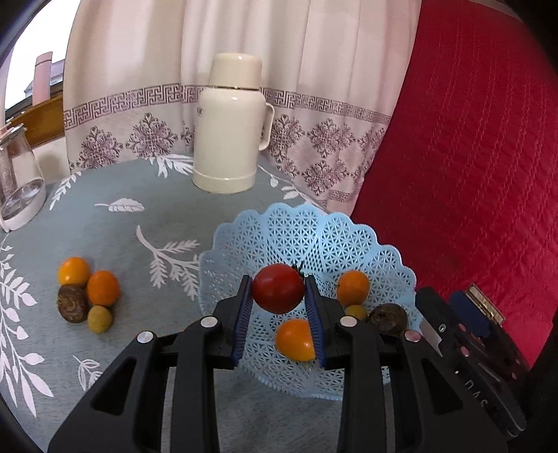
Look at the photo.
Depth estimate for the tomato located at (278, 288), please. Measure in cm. It's roughly 10.9 cm from the lens.
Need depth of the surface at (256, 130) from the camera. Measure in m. 0.342 m or so.
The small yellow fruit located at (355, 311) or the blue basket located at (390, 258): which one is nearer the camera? It's the small yellow fruit.
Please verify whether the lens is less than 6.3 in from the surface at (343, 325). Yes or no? Yes
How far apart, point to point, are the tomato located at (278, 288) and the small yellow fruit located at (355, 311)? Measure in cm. Somewhere around 11.8 cm.
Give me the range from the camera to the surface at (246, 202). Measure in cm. Estimated at 35.0 cm.
